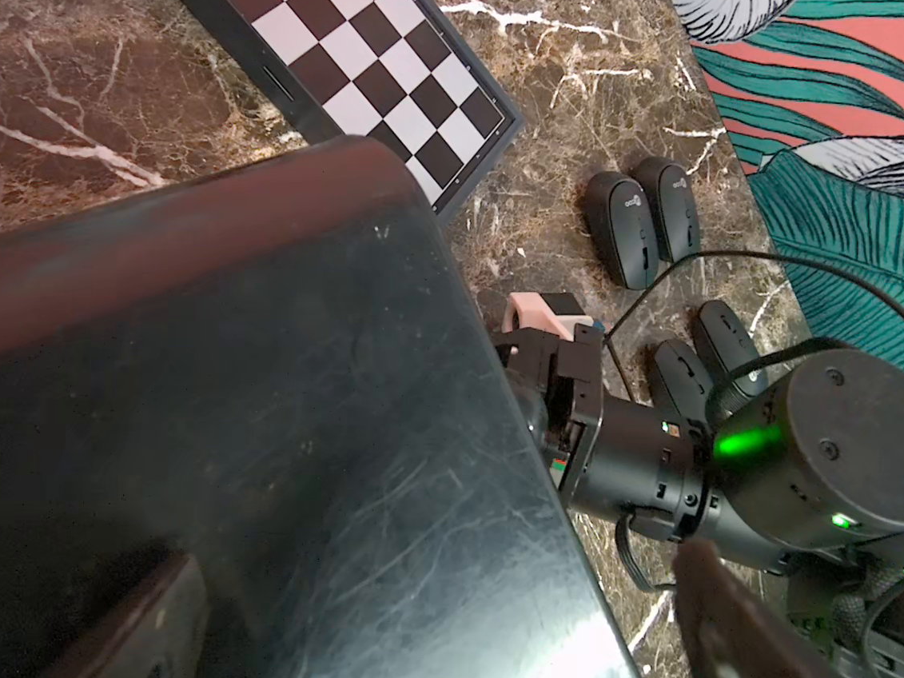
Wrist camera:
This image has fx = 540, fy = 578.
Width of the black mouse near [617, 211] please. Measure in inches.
2.0 inches.
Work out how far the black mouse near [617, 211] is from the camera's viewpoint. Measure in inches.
16.8 inches.
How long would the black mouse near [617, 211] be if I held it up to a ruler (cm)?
9.3 centimetres.
